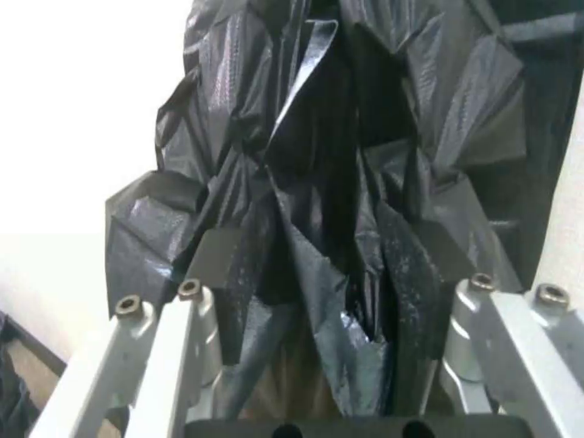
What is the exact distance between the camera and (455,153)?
0.111 metres

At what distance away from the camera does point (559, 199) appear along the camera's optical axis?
19.0cm

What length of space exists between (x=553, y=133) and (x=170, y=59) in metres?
0.323

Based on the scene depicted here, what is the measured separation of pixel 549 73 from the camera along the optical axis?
0.556 ft

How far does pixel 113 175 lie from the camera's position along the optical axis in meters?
0.402

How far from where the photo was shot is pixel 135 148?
36.7 centimetres

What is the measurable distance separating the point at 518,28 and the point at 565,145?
60mm

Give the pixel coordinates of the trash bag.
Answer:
[329, 243]

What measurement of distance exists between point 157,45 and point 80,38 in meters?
0.139

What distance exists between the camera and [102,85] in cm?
36.7

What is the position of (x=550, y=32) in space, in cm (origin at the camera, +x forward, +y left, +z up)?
(16.5, -14.5, 7.8)

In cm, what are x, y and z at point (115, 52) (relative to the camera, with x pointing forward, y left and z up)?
(34.3, 20.8, 14.6)

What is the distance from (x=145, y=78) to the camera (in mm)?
329

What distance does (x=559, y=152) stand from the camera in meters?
0.176
